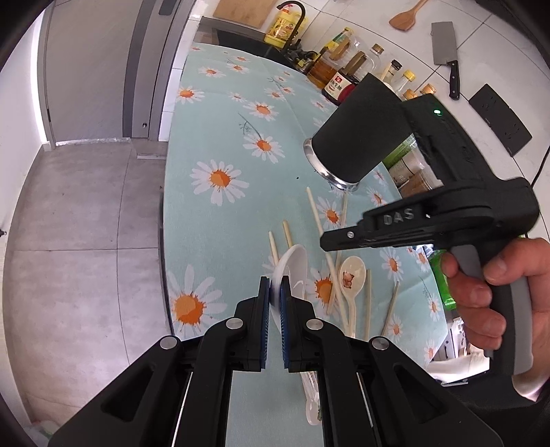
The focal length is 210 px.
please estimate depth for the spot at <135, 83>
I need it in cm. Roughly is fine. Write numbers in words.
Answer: Seventy-eight centimetres.
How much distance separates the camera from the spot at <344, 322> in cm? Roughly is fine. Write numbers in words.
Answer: Twenty centimetres.
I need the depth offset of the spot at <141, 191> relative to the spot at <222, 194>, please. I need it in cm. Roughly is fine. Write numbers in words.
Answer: Eighty-four centimetres.
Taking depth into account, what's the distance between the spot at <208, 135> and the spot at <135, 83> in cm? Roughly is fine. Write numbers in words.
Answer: One hundred fourteen centimetres.
